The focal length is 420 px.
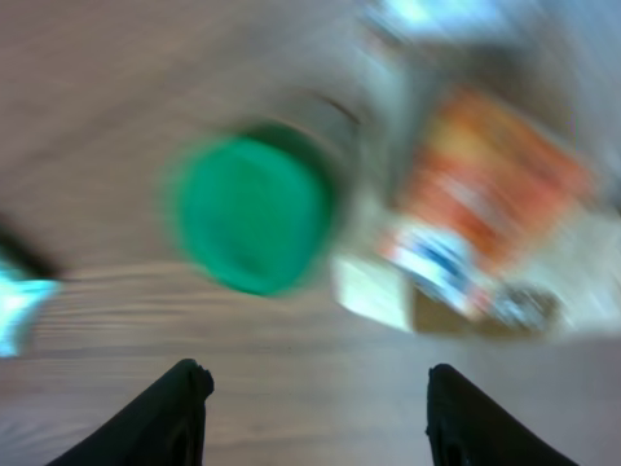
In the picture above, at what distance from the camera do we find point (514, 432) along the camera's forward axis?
0.201 ft

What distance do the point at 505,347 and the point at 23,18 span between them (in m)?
0.339

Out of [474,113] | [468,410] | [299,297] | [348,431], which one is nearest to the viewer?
[468,410]

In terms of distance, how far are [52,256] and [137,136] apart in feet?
0.460

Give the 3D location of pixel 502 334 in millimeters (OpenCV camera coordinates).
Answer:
(103, 55, 221)

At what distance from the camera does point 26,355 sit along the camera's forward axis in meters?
0.400

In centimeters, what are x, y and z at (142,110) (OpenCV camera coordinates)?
(-9.7, -7.1, 24.7)

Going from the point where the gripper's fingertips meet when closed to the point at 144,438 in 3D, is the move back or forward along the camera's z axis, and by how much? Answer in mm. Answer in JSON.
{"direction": "back", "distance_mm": 29}

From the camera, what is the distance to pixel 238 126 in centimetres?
23.4

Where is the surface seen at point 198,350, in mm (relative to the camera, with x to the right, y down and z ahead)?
(-86, 90, 327)

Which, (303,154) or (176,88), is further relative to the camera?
(176,88)

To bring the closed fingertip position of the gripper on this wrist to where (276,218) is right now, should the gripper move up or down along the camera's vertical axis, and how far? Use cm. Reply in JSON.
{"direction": "up", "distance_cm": 4.0}

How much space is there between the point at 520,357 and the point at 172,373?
22.8 centimetres

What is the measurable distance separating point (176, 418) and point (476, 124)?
131mm

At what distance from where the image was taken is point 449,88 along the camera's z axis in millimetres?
186

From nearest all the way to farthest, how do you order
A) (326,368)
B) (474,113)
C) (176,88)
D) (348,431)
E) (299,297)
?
(474,113) → (176,88) → (299,297) → (326,368) → (348,431)

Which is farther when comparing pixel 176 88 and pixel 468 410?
pixel 176 88

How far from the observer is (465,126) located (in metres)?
0.149

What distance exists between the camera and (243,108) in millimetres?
228

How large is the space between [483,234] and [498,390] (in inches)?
5.95

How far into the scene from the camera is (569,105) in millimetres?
177

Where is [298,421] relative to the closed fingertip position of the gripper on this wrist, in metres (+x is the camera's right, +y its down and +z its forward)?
(-0.013, 0.113, 0.235)

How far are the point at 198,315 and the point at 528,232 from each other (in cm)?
23.2

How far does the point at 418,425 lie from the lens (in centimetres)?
29.5

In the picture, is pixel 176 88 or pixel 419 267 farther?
pixel 176 88

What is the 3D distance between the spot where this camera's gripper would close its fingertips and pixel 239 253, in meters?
0.083

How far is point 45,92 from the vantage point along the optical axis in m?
0.261
